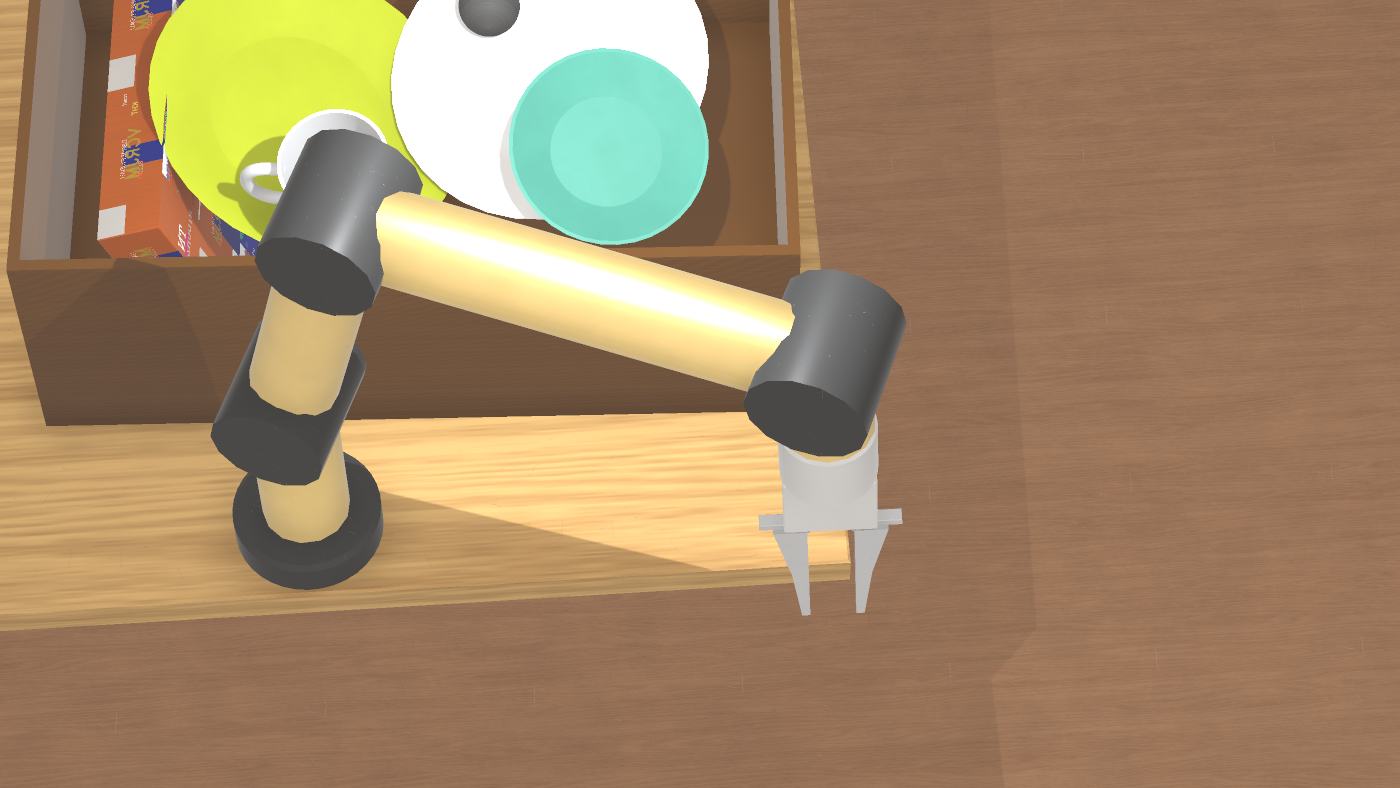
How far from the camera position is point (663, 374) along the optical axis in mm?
3243

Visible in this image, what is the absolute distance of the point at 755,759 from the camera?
4.17 m

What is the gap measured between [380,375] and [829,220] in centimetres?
136.5

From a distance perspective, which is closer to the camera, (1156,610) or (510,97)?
(510,97)

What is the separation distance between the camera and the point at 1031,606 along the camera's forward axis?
13.988 ft

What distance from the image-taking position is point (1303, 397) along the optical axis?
14.441ft

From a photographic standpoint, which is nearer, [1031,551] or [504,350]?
[504,350]

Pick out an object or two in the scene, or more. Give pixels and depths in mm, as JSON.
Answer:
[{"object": "plate", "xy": [608, 146], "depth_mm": 3220}]

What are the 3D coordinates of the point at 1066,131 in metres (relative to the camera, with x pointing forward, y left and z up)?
(4.594, -0.410, 0.294)

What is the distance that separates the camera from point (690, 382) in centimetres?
325.3

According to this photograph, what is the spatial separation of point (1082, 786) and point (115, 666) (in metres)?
1.00

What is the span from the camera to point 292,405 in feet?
9.89

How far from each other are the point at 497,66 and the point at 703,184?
0.22 metres

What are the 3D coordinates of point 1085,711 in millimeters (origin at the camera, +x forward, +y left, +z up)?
(4197, -394, -324)

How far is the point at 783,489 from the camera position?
2929 mm

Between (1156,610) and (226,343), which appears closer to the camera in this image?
(226,343)

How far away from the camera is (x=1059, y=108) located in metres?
4.61

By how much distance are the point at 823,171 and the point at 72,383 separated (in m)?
1.49
